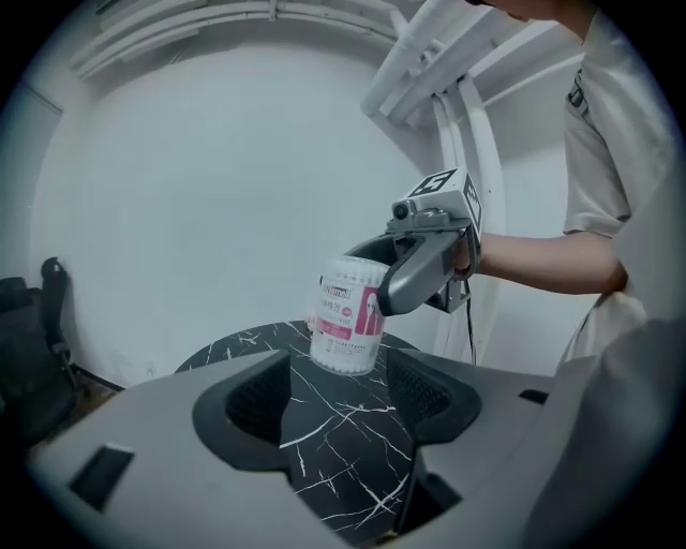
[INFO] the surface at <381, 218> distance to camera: 94.1 centimeters
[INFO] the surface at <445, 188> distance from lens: 14.1 centimeters
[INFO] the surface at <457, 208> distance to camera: 13.4 centimeters
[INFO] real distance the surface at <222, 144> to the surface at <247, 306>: 89.6 centimeters
